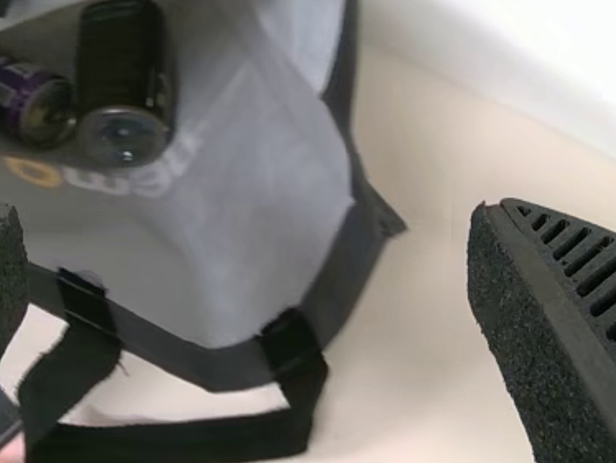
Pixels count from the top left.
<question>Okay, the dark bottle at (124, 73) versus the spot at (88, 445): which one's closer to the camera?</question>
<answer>spot at (88, 445)</answer>
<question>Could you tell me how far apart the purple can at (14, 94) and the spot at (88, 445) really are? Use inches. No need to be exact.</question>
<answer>9</answer>
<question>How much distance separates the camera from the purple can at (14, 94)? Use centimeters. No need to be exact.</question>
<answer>43</answer>
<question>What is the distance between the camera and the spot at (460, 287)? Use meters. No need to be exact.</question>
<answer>0.41</answer>
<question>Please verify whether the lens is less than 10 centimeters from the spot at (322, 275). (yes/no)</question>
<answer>No.</answer>
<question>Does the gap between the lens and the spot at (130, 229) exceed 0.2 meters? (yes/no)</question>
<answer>Yes.</answer>
